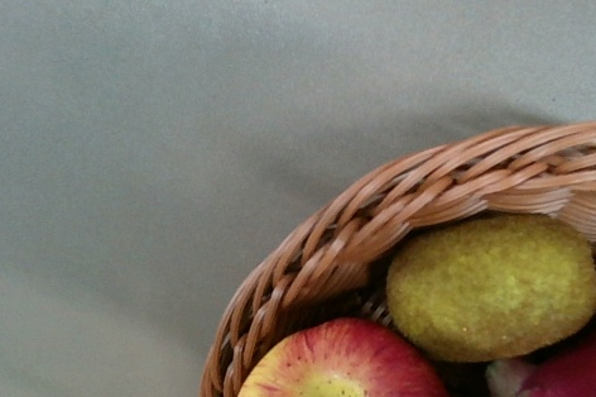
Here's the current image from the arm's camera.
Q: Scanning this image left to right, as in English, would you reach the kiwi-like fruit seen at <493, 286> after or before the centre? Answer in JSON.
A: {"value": "after"}
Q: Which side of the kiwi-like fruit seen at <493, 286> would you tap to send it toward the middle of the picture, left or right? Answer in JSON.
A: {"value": "right"}
